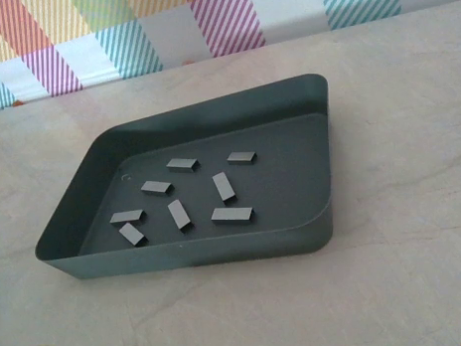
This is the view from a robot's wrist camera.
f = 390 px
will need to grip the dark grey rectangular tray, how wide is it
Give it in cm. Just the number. 26.6
